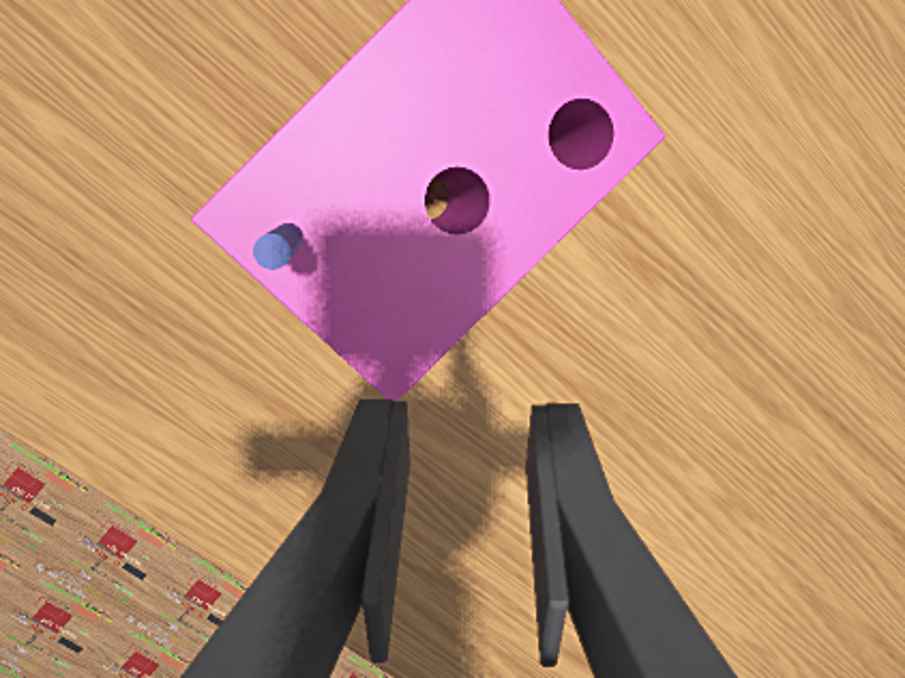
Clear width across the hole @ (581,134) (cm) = 1.9
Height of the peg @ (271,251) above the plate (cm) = 4.0
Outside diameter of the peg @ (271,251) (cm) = 0.7
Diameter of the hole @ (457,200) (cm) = 1.8
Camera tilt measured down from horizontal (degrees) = 74
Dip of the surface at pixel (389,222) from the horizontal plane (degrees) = 0
